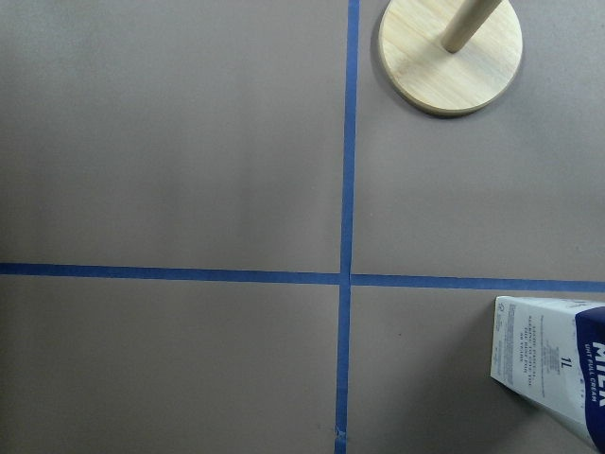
Prompt: Tell me the distance between the camera and the spot at pixel (396, 172). No need to be exact.
Response: It's 387 mm away.

Prompt: I need to know: is the spot at pixel (36, 99) over 160 mm from the camera?
Response: Yep

Prompt: Say how far the spot at pixel (209, 320) is from the spot at pixel (36, 99). No need to be exact.
Response: Looks like 247 mm.

Prompt: Are the camera and the spot at pixel (129, 352) separated by more than 200 mm?
Response: Yep

Prompt: How far does the spot at pixel (340, 58) lie from the point of view of this shot? No need to be exact.
Response: It's roughly 389 mm from the lens.

Prompt: So how far away from us is the spot at pixel (209, 320) in this picture? No need to be exact.
Response: The depth is 381 mm.

